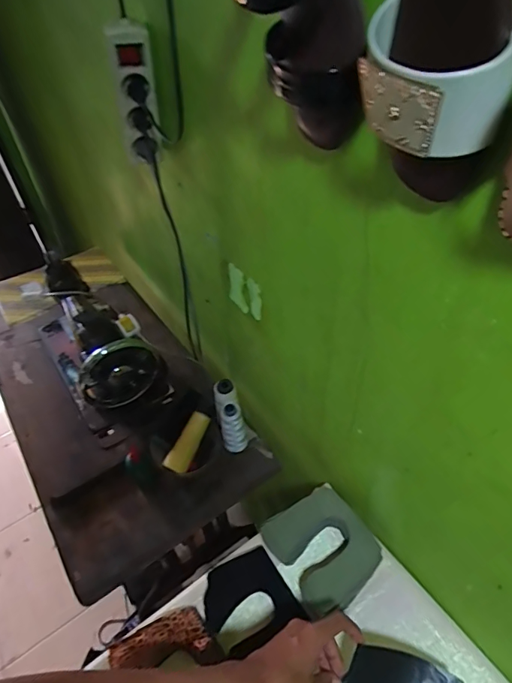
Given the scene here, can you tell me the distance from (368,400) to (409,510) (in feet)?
0.534

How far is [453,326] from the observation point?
37.1cm

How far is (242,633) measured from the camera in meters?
0.620

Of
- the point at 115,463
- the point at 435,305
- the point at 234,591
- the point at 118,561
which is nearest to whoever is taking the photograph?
the point at 435,305

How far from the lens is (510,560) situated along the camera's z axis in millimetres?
464

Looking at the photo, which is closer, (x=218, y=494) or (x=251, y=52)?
(x=251, y=52)

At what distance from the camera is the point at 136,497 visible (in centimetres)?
77.3

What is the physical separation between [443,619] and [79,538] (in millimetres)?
575

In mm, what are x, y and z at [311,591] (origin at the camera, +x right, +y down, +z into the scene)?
(79, 351, 617)

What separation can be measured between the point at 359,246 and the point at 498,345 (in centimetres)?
16.3

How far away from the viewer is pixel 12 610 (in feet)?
4.319

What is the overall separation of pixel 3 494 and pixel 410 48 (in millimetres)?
1792

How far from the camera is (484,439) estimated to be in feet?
1.327

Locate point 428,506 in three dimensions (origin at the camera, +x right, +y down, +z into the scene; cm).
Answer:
(21.4, 20.4, 54.5)

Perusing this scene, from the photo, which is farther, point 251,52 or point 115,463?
point 115,463

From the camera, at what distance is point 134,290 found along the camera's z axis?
117.5 centimetres

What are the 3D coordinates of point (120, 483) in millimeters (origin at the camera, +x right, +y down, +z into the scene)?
(-240, 252, 778)

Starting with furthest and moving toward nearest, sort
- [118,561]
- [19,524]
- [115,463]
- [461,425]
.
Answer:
[19,524]
[115,463]
[118,561]
[461,425]

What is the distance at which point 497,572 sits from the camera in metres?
0.490

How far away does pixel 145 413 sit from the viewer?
883 mm

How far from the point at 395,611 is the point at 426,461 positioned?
282mm

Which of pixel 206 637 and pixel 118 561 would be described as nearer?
pixel 206 637

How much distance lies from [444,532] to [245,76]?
567mm
